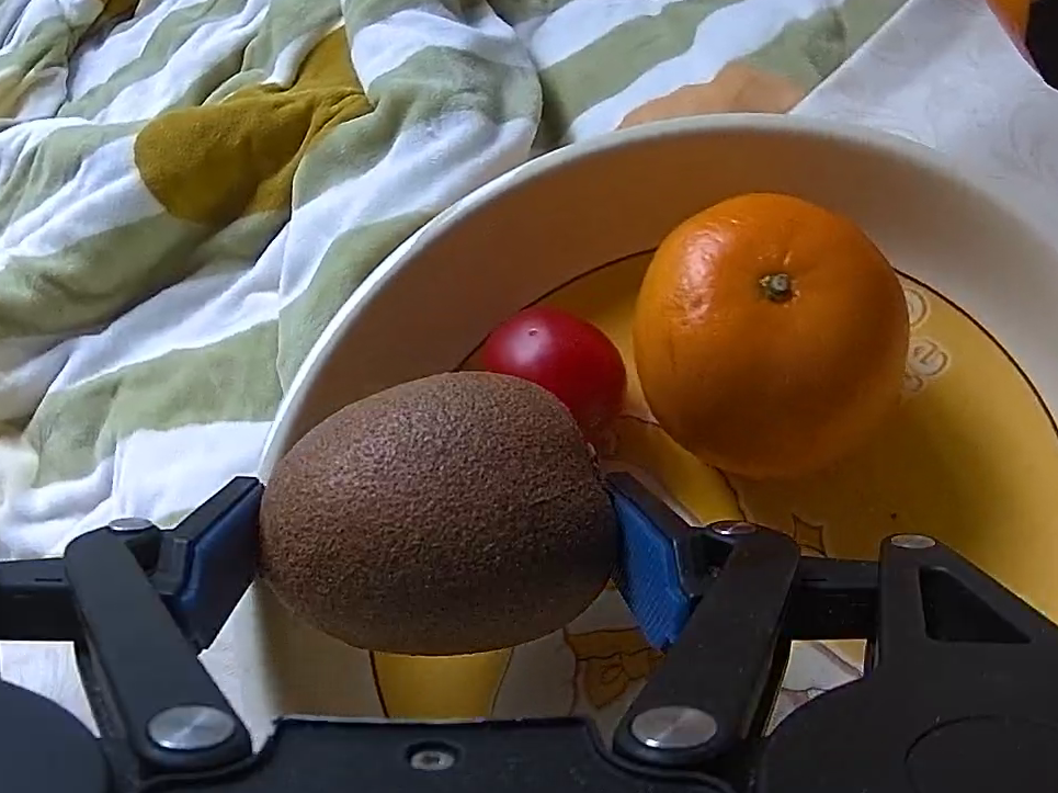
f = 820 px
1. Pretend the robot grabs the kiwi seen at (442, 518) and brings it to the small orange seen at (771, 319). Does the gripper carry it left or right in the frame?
right
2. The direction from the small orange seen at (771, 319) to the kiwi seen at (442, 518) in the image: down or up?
down
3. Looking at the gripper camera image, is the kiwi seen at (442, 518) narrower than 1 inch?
nope
